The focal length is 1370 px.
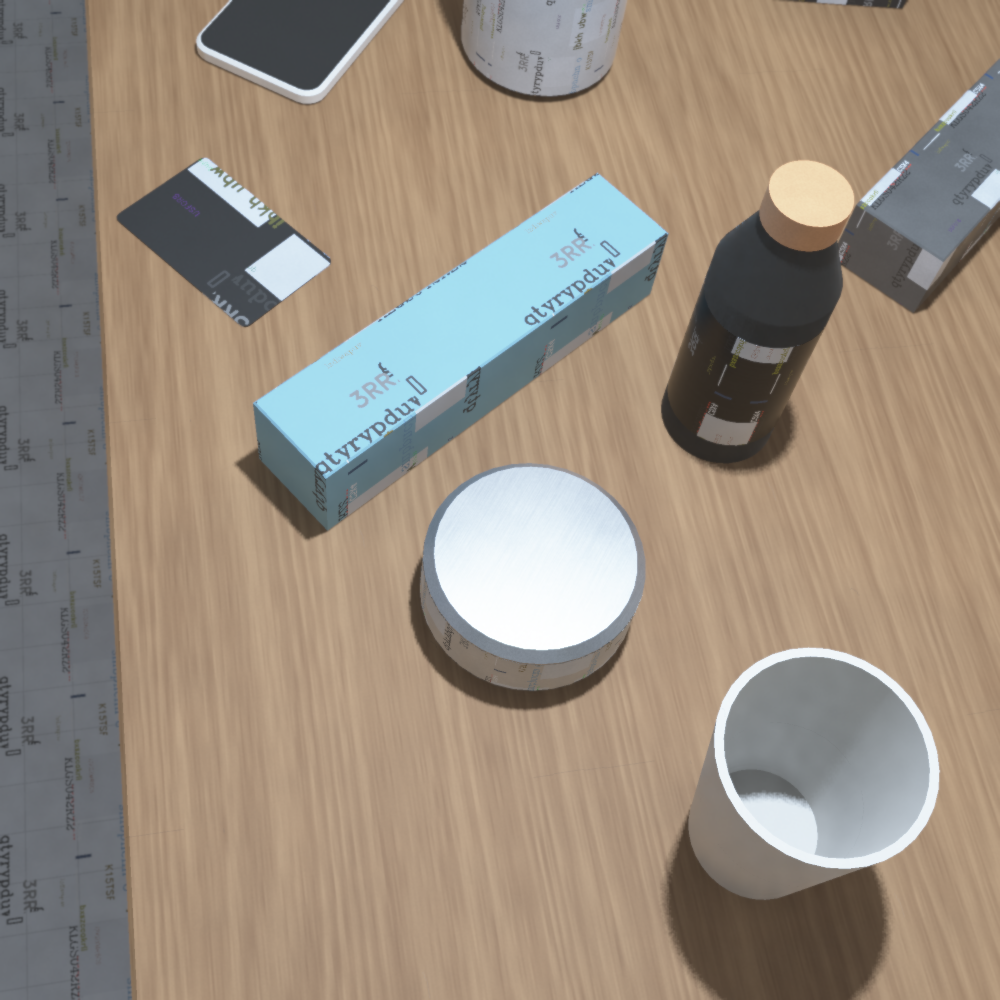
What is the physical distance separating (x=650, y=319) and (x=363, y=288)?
130 mm

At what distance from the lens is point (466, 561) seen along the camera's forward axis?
51.1cm

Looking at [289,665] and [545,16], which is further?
[545,16]

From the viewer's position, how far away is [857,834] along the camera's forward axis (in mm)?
468

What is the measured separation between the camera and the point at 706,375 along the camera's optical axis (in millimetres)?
540

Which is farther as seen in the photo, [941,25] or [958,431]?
[941,25]

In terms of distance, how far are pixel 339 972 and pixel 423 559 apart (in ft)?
0.489

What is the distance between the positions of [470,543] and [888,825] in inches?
7.02

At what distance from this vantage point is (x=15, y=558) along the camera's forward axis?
4.473 ft

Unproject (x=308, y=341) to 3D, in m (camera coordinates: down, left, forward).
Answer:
(-0.069, 0.083, 0.595)

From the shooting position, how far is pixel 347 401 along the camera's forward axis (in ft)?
1.739

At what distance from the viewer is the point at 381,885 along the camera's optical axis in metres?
0.484

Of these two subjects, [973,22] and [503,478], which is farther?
[973,22]

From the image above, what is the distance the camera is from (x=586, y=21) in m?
0.636

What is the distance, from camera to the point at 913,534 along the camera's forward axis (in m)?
0.576

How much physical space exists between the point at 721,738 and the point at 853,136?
379 mm

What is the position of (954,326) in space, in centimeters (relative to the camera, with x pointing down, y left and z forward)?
(-8.0, -21.0, 63.2)
